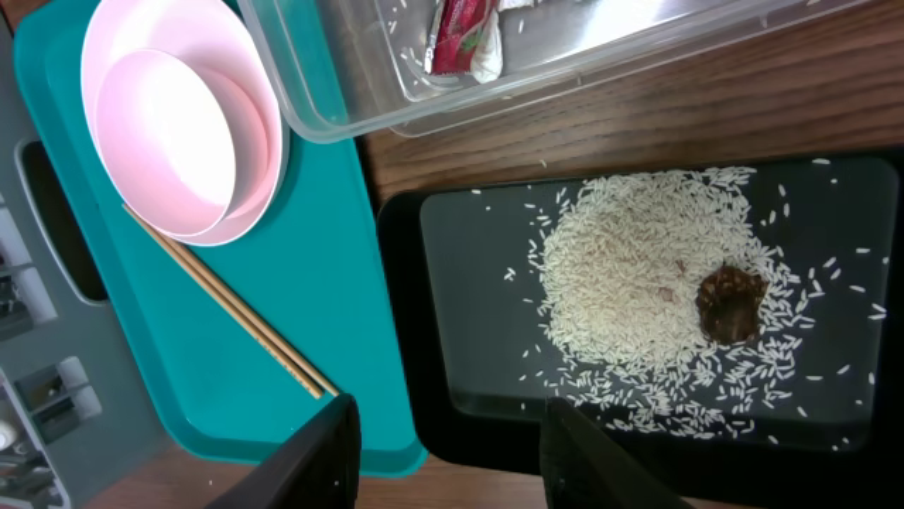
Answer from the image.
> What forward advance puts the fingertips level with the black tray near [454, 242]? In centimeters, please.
20.4 cm more.
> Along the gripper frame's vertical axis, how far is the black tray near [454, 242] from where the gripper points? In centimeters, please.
It's 4.7 cm down in the gripper's frame.
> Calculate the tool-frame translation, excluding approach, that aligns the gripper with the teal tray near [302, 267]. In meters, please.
It's 0.113 m left and 0.085 m down in the gripper's frame.
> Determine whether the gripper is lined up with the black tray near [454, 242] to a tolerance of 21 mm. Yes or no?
no
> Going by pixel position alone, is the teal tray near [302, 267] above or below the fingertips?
The teal tray near [302, 267] appears above the fingertips in the image.
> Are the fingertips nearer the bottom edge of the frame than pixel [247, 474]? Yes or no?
No.
